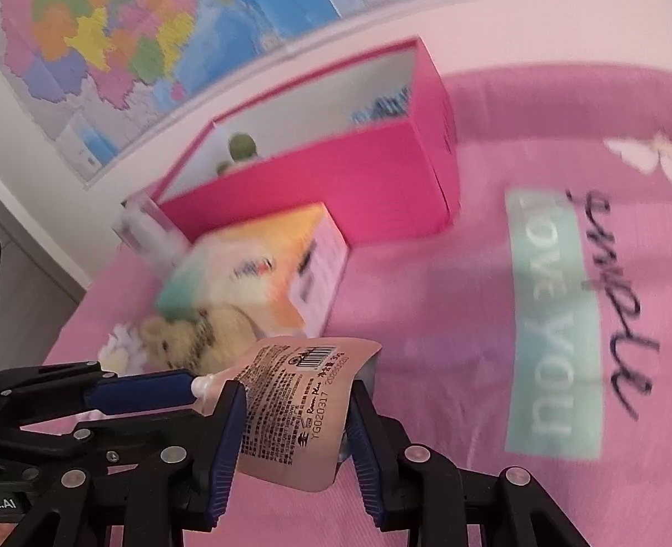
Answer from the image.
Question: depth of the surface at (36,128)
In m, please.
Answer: Roughly 0.567 m

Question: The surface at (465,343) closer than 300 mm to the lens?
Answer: Yes

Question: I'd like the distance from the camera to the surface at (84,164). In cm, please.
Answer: Roughly 62.9 cm

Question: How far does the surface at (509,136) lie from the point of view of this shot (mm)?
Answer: Roughly 270 mm

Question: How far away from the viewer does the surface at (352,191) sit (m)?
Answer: Roughly 0.219 m

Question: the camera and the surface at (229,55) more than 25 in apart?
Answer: No

